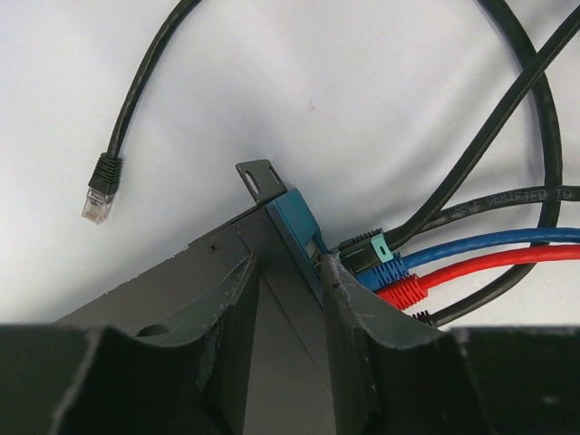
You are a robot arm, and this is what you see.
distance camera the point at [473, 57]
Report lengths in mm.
About 153mm.

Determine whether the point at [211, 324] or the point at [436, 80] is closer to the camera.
The point at [211, 324] is closer to the camera.

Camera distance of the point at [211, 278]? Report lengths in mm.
159mm, roughly.

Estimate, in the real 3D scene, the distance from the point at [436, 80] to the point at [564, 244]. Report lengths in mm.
Around 89mm.

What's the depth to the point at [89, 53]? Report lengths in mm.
Looks like 199mm.

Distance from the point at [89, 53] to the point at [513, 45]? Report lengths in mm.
Around 215mm.

